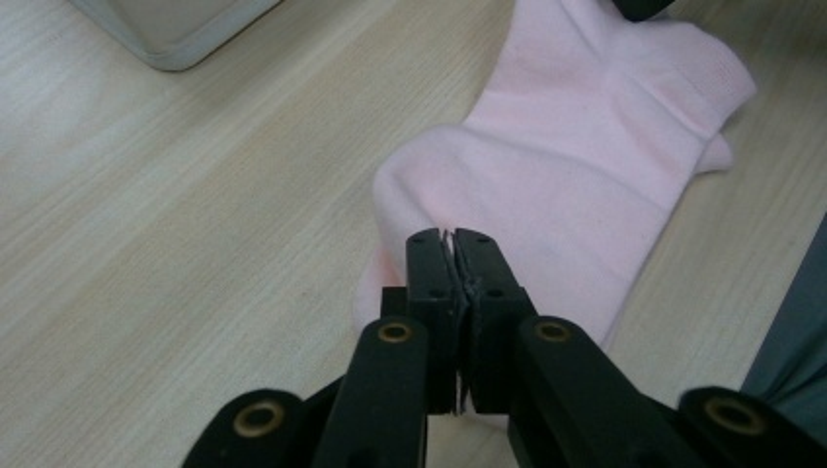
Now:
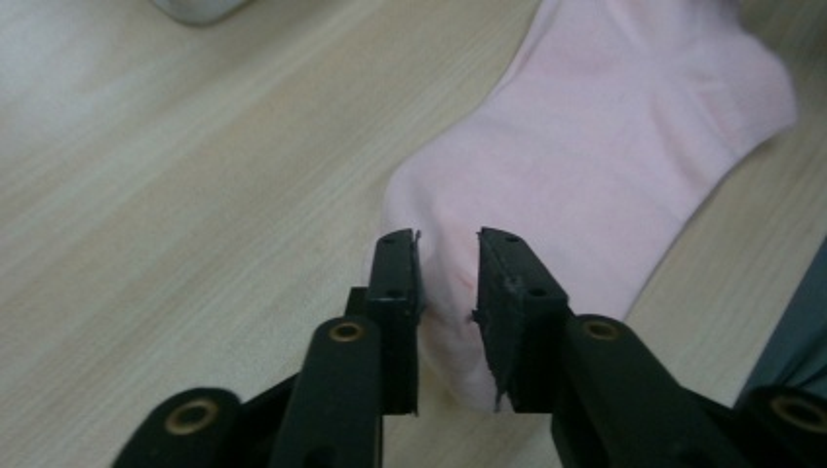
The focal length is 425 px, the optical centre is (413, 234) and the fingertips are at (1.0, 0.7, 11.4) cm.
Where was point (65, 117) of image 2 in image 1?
[51, 175]
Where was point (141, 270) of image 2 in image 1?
[133, 324]
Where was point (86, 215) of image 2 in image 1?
[77, 273]
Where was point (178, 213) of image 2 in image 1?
[166, 265]
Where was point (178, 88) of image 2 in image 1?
[160, 138]
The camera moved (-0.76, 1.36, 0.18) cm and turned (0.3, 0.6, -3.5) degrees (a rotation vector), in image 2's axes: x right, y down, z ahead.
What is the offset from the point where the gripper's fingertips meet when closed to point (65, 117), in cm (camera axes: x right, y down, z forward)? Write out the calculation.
Same point in image 1: (51, 175)
Lens distortion: small
Without the rotation = (51, 175) rotated by (-0.3, -0.6, 3.5) degrees = (48, 154)
Shift in y = 154 − 117 = 37 px
Pixels from centre = 154 − 234 = -80 px
Depth = (focal length × move down − pixels from centre × move ahead) ÷ shift = (425 × 1.36 − (-80) × 0.18) ÷ 37 = (578 − (-14.4)) ÷ 37 = 592.4 ÷ 37 = 16.0 cm
Right of the camera ≈ -13.3 cm
Down from the camera ≈ -4.4 cm
From the fingertips = (right, down, depth) − fingertips = (-13.3, -4.4, 16.0) − (1.0, 0.7, 11.4) = (-14.3, -5.1, 4.6) cm
Would the fingertips close on that exact spot? no
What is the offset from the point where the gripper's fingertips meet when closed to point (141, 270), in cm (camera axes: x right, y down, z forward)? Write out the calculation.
Same point in image 1: (133, 324)
Lens distortion: small
Without the rotation = (133, 324) rotated by (-0.3, -0.6, 3.5) degrees = (121, 309)
Shift in y = 309 − 270 = 39 px
Pixels from centre = 309 − 234 = 75 px
Depth = (focal length × move down − pixels from centre × move ahead) ÷ shift = (425 × 1.36 − 75 × 0.18) ÷ 39 = (578 − 13.5) ÷ 39 = 564.5 ÷ 39 = 14.5 cm
Right of the camera = (x − centre x) × depth ÷ focal length = (141 − 413) × 14.5 ÷ 425 = -9.3 cm
Down from the camera = (y − centre y) × depth ÷ focal length = (270 − 234) × 14.5 ÷ 425 = 1.2 cm
From the fingertips = (right, down, depth) − fingertips = (-9.3, 1.2, 14.5) − (1.0, 0.7, 11.4) = (-10.3, 0.5, 3.1) cm
Would the fingertips close on that exact spot? no
